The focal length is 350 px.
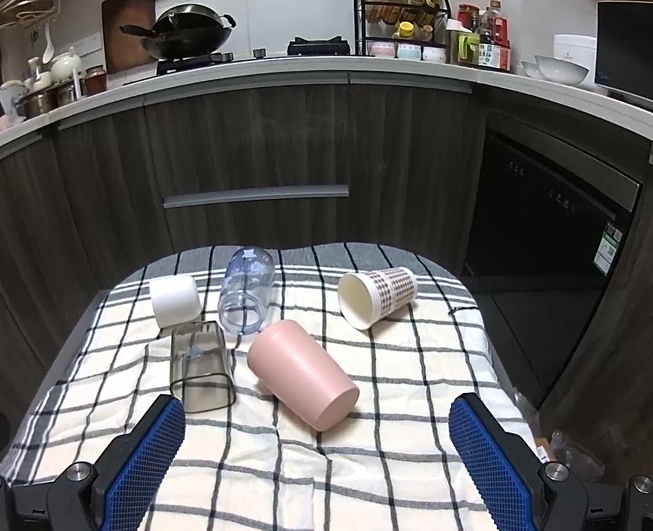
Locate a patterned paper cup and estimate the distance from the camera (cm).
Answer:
(378, 297), 42.6 cm

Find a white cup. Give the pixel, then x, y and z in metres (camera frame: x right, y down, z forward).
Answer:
[174,301], at (-0.201, 0.045, 0.435)

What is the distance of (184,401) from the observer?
354 millimetres

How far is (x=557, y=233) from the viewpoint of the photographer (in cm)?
62.9

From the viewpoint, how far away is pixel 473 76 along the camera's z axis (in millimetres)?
850

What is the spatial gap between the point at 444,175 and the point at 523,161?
31.9 cm

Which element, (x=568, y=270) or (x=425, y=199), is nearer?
(x=568, y=270)

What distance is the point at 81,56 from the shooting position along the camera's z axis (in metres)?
1.161

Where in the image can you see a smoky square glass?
(201,365)

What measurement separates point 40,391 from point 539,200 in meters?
1.487

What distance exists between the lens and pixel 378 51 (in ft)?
3.550

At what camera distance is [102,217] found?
1.058 m

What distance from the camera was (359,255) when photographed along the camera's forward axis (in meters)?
0.615

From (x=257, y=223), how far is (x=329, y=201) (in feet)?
0.784

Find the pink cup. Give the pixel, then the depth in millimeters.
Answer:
(303, 374), 322 millimeters

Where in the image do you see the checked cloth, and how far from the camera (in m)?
(311, 524), 0.240 m

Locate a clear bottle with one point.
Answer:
(248, 290)

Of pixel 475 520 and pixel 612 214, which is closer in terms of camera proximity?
pixel 475 520

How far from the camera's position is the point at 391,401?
14.11 inches

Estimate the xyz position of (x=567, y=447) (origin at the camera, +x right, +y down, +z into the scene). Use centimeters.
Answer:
(48.6, 34.5, 51.0)

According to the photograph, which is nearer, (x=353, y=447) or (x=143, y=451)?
(x=143, y=451)

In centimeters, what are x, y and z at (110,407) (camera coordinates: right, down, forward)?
(-25.7, 16.3, 33.7)

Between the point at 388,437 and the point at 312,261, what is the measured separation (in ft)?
1.130
